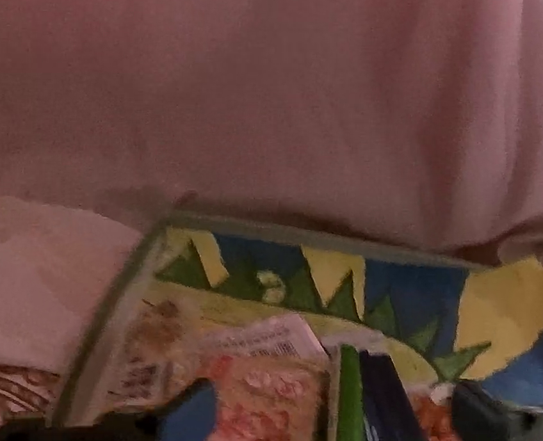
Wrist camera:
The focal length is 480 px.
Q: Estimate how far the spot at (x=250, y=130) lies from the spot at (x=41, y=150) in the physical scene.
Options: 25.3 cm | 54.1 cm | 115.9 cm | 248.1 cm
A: 25.3 cm
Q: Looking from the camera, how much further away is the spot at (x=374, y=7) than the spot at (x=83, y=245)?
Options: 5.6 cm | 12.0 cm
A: 12.0 cm
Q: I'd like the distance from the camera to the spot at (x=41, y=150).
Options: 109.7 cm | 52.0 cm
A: 52.0 cm
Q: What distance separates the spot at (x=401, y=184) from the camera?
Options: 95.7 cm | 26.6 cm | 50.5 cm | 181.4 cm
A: 50.5 cm
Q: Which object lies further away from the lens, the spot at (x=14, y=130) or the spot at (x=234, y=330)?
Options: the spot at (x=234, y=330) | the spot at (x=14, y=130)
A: the spot at (x=14, y=130)
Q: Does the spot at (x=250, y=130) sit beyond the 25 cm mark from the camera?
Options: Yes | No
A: Yes
